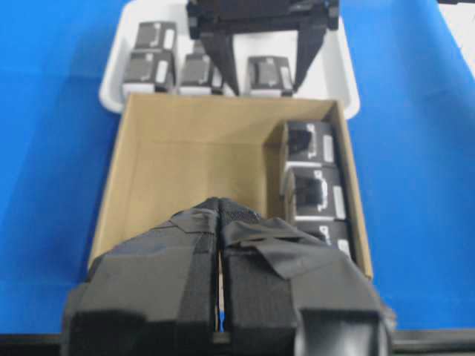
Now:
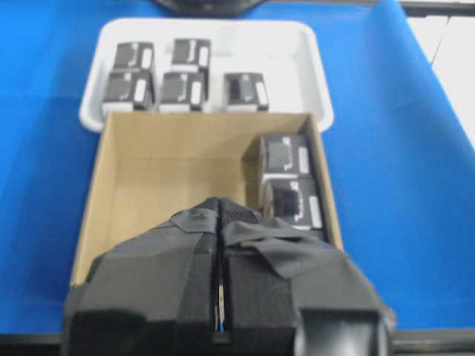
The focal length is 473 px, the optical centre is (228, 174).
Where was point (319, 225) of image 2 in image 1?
[343, 216]
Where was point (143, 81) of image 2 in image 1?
[165, 63]
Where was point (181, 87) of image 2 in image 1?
[203, 70]
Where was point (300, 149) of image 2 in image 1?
[325, 137]
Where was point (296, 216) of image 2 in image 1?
[319, 206]
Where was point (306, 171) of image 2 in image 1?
[330, 160]
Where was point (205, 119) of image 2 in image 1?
[227, 102]
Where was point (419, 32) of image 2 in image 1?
[450, 20]
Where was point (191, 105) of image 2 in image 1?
[213, 88]
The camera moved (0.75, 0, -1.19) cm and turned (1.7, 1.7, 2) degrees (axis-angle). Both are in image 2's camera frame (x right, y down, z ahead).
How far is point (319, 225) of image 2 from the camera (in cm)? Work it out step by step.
Same point in image 1: (343, 216)
Lens distortion: small
Corrected for the turn = (343, 216) rotated by (-1.7, -1.7, -2) degrees = (330, 226)
Shift in x = 330 - 319 = 11 px
Pixels from centre = 330 - 228 = 102 px
Depth = (focal length · move right - pixels from centre · move ahead) / shift = (473 · 0.75 - 102 · (-1.19)) / 11 = (354.75 - (-121.38)) / 11 = 476.13 / 11 = 43.3 cm
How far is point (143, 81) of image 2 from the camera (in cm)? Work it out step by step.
Same point in image 1: (165, 63)
Lens distortion: small
Corrected for the turn = (165, 63) rotated by (-1.7, -1.7, -2) degrees = (148, 80)
Shift in x = 148 - 143 = 5 px, too small to triangulate
Estimated depth ≈ 54.4 cm
